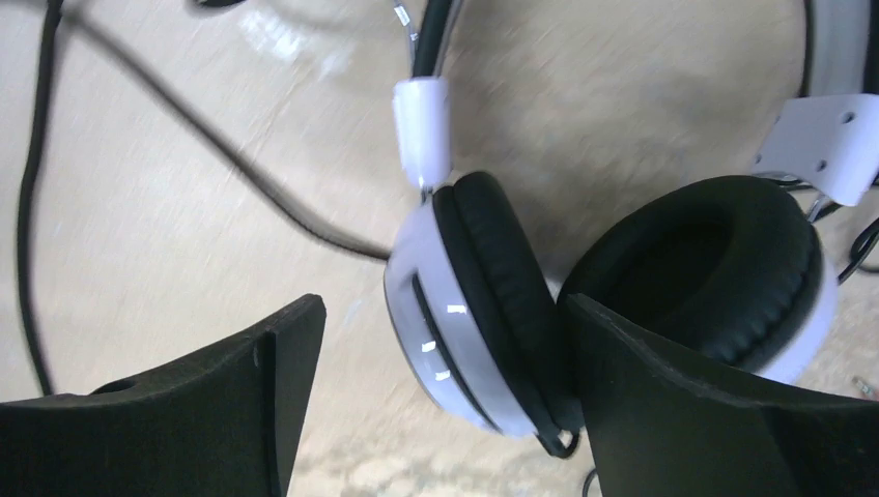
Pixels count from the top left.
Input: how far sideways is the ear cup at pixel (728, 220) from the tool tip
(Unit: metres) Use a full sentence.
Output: Centering the tool tip on the ear cup at pixel (728, 220) calls for a sideways translation of 0.090 meters to the right.
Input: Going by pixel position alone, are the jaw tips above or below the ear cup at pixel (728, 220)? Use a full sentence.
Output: The jaw tips appear below the ear cup at pixel (728, 220) in the photo.
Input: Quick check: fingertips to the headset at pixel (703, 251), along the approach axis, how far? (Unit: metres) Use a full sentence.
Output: Only counting the approach direction, the headset at pixel (703, 251) is forward of the fingertip plane by 0.012 meters.
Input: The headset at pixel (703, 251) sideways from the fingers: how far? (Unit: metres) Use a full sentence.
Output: The horizontal offset in the image from the tool tip to the headset at pixel (703, 251) is 0.086 meters to the right.
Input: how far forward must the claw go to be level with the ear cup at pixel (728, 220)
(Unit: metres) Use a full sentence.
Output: Measured along the approach axis, the fingertips are short of the ear cup at pixel (728, 220) by 0.015 meters.
